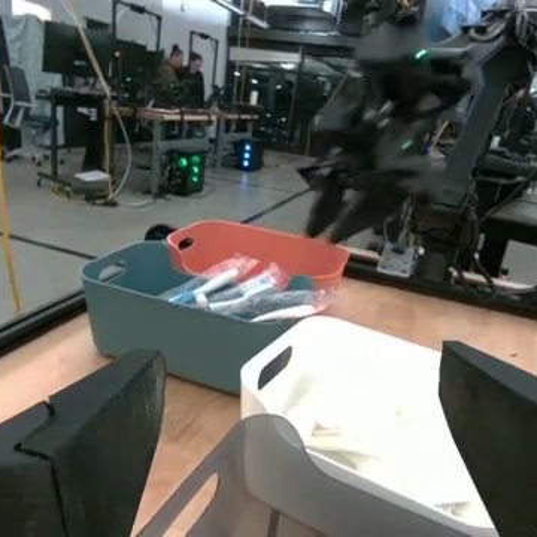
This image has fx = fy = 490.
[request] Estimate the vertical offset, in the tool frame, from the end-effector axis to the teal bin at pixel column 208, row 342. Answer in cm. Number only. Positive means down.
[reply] 13
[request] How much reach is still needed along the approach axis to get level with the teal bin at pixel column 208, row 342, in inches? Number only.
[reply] 10
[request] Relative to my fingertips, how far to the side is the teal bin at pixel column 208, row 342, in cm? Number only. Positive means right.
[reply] -5
